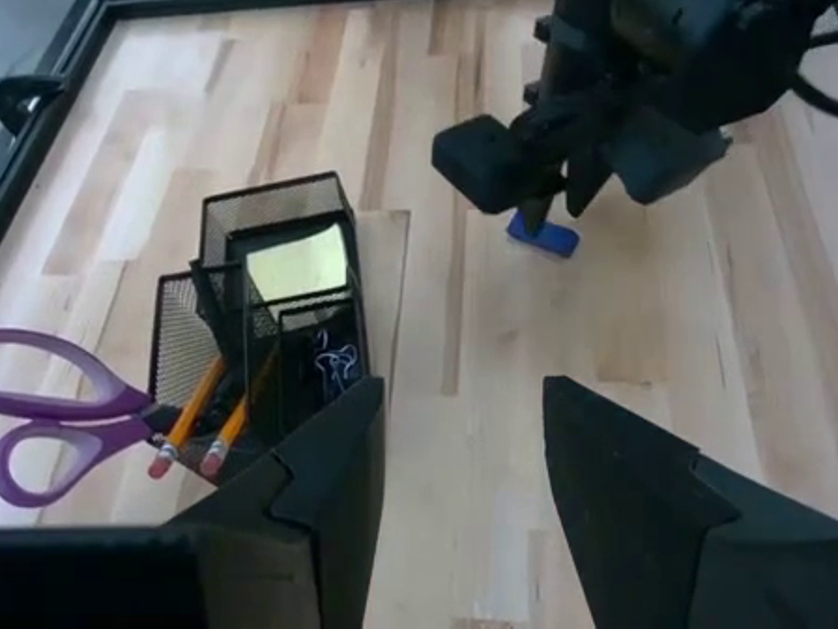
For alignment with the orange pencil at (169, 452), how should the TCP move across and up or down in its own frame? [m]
left by 0.128; down by 0.116
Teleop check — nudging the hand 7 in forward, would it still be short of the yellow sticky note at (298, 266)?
Yes.
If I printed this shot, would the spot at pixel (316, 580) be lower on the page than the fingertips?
Yes.
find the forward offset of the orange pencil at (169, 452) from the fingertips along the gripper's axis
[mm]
154
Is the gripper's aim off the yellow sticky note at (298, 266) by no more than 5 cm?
No.
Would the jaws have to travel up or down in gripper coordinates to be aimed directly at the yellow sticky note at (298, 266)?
down
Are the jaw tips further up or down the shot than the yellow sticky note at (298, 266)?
Down.
